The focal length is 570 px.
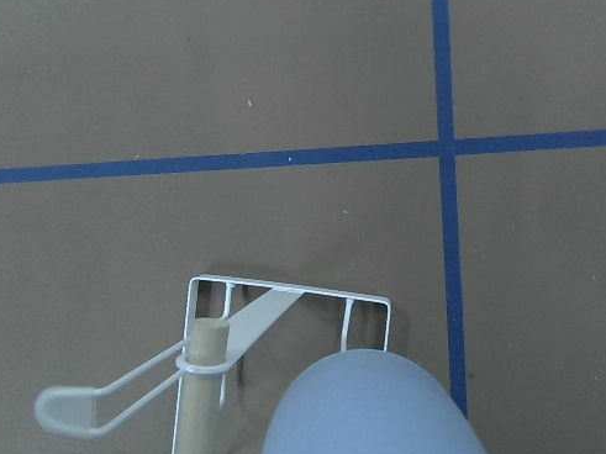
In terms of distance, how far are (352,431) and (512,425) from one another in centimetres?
24.4

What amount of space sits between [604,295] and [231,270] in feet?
0.79

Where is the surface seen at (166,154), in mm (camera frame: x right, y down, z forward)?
(-92, -49, 393)

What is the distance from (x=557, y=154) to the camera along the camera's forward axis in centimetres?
34.5

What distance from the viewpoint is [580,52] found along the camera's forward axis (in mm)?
339

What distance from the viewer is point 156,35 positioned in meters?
0.39

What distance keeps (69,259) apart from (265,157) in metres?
0.16

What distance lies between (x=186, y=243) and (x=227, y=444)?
14.1cm

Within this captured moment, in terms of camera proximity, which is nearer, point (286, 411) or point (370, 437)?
point (370, 437)

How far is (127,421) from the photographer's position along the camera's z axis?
1.343 feet

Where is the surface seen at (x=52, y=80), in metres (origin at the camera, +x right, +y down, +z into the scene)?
(-0.172, -0.101, 0.405)

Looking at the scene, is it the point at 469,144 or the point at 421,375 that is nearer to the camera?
the point at 421,375

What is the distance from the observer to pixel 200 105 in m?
0.39

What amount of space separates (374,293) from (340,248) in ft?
0.12

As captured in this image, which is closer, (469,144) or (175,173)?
(469,144)

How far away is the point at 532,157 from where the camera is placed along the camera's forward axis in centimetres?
34.8

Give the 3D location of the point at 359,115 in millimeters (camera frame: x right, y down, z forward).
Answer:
(37, -72, 367)

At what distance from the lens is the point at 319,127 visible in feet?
1.22

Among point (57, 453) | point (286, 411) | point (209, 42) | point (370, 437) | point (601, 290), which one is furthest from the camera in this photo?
point (57, 453)

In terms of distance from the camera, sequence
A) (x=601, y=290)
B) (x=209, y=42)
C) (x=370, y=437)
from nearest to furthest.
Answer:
(x=370, y=437) → (x=601, y=290) → (x=209, y=42)

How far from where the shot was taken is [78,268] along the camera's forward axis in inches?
16.15

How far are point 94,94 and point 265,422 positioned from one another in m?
0.25

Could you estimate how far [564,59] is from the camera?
34.1 centimetres
